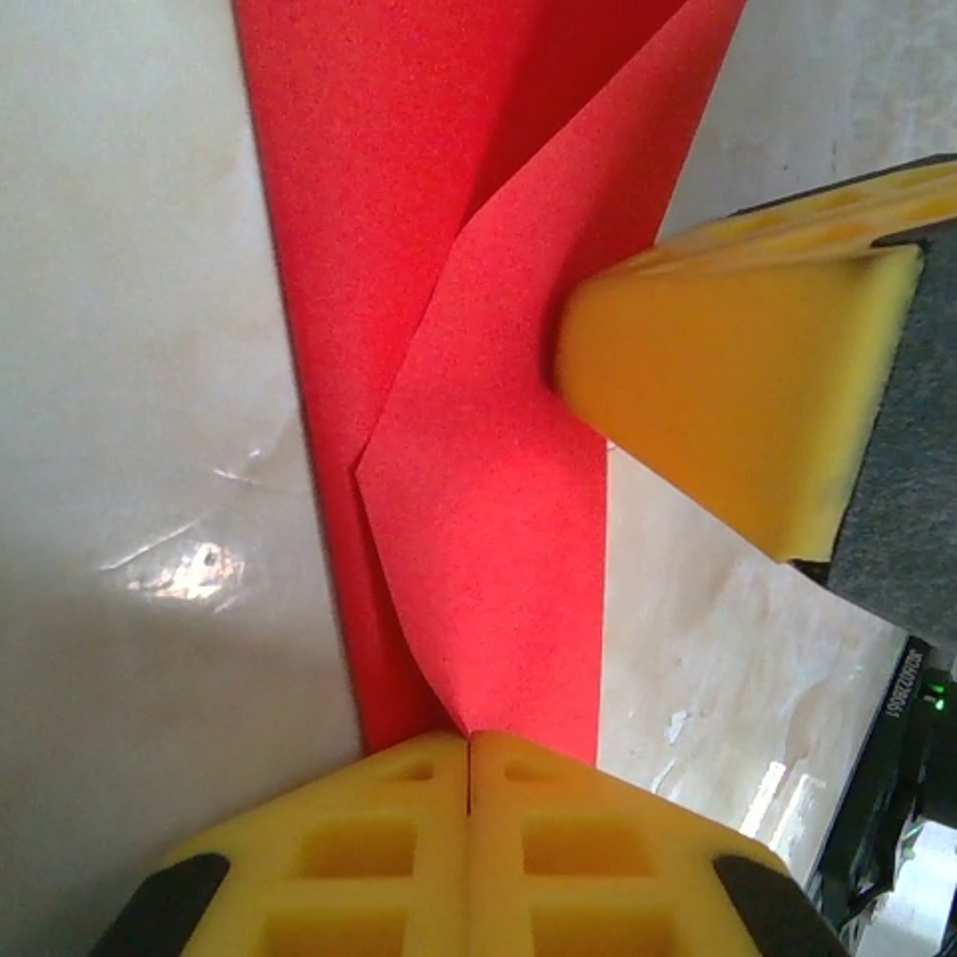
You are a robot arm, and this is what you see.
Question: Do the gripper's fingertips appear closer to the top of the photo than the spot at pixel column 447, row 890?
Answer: Yes.

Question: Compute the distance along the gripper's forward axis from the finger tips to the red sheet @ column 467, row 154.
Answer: About 0.020 meters.

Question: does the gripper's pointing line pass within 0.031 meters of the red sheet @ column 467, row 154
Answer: No.

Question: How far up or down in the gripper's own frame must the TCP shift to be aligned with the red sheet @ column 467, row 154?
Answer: Up: 0.067 meters.

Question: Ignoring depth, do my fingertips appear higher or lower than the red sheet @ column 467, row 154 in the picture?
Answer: Lower.

